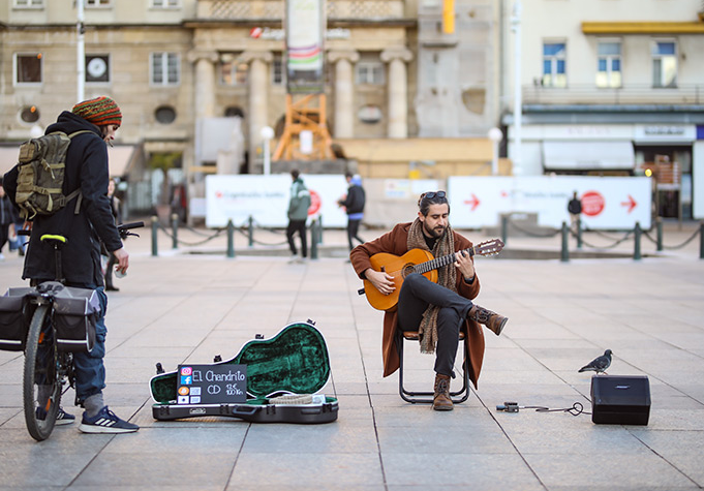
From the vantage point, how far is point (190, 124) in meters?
45.6

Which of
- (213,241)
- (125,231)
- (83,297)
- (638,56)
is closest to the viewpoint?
(83,297)

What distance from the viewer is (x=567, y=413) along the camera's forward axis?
6.47 meters

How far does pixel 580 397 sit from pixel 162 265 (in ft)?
45.4

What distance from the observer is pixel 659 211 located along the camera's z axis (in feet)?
141

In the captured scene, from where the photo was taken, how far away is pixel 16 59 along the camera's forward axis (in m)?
46.1

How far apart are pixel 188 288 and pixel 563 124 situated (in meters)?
31.0

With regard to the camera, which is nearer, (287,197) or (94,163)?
(94,163)

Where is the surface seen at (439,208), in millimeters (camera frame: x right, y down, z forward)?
(582, -247, 6546)

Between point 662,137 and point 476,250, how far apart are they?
39069mm

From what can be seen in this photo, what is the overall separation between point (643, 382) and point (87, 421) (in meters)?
3.40

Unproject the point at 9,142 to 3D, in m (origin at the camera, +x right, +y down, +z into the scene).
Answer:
(-15.59, -4.71, 45.03)

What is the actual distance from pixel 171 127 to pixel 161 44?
3833mm

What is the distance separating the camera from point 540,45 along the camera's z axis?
145 ft

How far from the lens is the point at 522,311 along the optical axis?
40.3ft

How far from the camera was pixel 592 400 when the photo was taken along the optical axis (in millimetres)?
6173

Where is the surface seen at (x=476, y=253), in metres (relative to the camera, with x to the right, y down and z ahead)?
(0.79, 0.05, 6.32)

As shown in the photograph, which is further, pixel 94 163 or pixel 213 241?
pixel 213 241

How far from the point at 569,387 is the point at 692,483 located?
2504 mm

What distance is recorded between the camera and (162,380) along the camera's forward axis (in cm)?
622

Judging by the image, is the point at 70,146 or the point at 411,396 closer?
the point at 70,146

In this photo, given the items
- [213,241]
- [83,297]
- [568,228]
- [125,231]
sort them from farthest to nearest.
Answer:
1. [213,241]
2. [568,228]
3. [125,231]
4. [83,297]

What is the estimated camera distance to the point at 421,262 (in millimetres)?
6659
